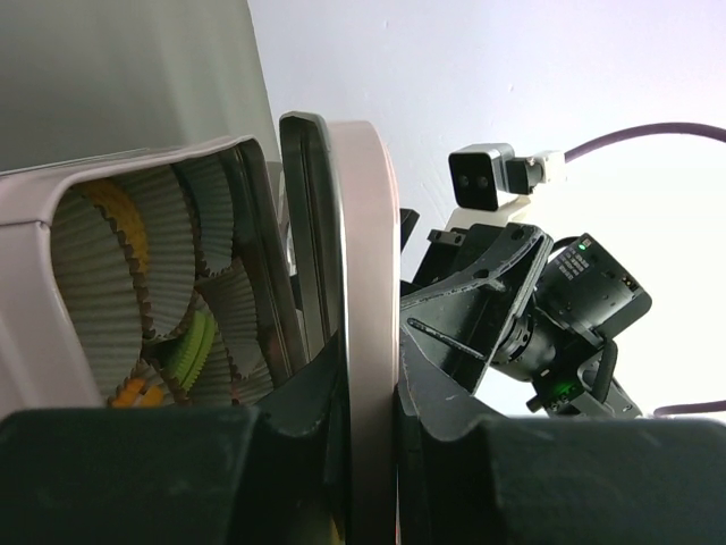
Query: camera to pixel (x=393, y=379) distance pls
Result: 9.1 centimeters
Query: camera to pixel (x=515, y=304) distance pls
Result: 24.2 centimeters
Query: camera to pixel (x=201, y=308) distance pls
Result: 19.9 centimeters
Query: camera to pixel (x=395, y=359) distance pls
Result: 9.2 centimeters
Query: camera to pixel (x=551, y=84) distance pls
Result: 58.2 centimeters
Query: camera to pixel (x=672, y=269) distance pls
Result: 69.4 centimeters
